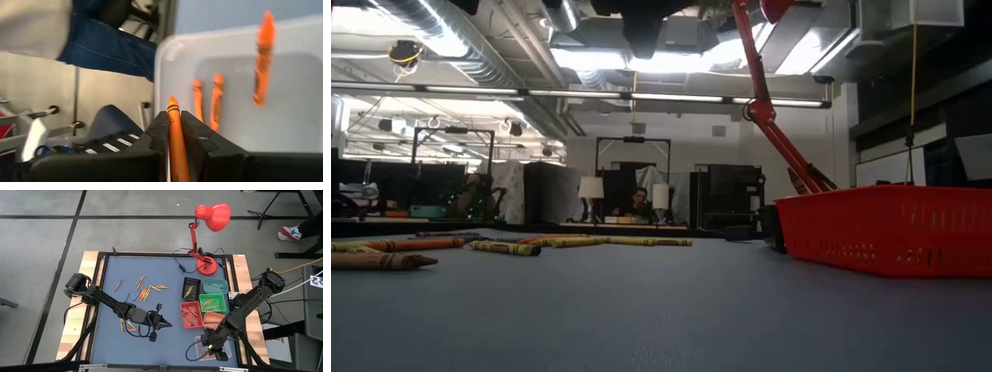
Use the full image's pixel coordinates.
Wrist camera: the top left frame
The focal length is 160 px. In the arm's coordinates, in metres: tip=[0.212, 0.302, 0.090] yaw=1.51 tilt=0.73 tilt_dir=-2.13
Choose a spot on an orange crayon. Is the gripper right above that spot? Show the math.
Orange crayon: pixel (173, 136)
Where the gripper would land: (216, 106)
Gap right in the picture ≈ 0.012 m, ignoring height (the point only appears left of the landing spot because of the viewpoint)
Gap up in the picture ≈ -0.005 m
Picture right, in the arm's axes = (cos(yaw), sin(yaw)) = (cos(1.51), sin(1.51)) = (0.061, 0.998)
Picture up, in the arm's axes = (-sin(yaw), cos(yaw)) = (-0.998, 0.061)
Move = gap right · picture right + gap up · picture up = 0.012 · (0.061, 0.998) + (-0.005) · (-0.998, 0.061) = (0.006, 0.012) m
Target = tip + move = (0.212, 0.302) + (0.006, 0.012) = (0.218, 0.314) m
Length of the move = √(0.006² + 0.012²) = 0.013 m
Lined up (within 0.02 m)? 0.013 < 0.02, so yes
